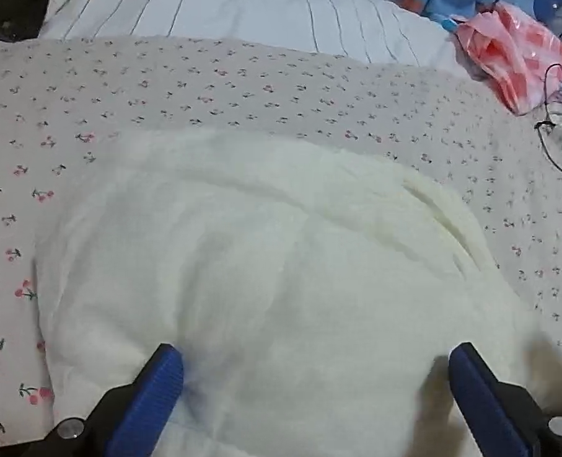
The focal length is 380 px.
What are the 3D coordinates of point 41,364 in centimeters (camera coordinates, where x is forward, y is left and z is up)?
(17.2, 13.5, -7.2)

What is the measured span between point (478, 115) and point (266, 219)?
60.4 cm

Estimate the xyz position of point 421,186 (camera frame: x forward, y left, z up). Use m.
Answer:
(0.170, -0.065, 0.020)

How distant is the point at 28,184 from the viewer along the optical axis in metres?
0.26

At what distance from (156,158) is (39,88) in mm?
313

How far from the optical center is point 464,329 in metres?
0.13

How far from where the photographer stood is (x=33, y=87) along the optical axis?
0.35m

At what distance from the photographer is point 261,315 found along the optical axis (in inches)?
4.71

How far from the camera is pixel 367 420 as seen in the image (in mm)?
102

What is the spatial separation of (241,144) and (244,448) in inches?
4.62

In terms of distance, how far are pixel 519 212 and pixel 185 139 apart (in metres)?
0.42

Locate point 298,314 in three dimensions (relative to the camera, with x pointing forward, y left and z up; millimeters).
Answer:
(119, -6, -27)

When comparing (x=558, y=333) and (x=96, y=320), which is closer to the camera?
(x=96, y=320)

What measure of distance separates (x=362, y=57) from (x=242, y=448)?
658 millimetres

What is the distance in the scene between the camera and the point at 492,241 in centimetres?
36.1

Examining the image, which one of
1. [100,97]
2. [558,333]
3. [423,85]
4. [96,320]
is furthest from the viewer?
[423,85]

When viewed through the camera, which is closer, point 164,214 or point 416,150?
point 164,214

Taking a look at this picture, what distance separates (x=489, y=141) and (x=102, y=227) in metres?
0.58

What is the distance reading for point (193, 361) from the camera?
0.383 ft

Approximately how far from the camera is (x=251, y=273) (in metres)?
0.13

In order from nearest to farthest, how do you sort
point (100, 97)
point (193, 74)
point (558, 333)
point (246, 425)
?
point (246, 425), point (558, 333), point (100, 97), point (193, 74)

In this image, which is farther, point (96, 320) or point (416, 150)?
point (416, 150)

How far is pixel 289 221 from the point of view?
0.14 m
